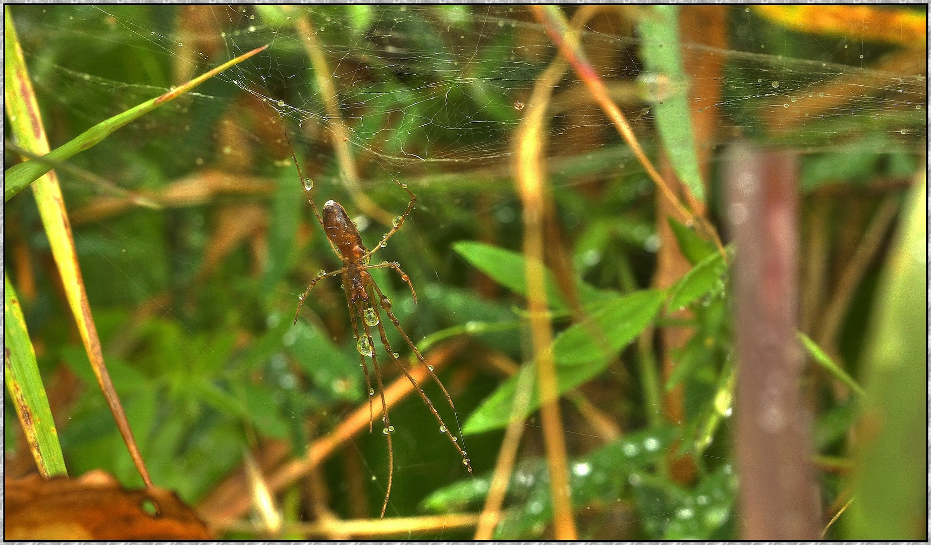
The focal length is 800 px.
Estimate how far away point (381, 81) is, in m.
0.105
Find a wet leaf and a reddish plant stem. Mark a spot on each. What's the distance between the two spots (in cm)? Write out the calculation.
Wet leaf: at (99, 129), depth ≈ 8.1 cm
Reddish plant stem: at (769, 350), depth ≈ 6.9 cm
Difference across the image ≈ 6.7 cm
Depth difference = 8.1 - 6.9 = 1.2 cm
Distance = √(difference across the image² + depth difference²) = √(6.7² + 1.2²) = 6.8 cm
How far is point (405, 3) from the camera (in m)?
0.105
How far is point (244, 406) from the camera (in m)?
0.115
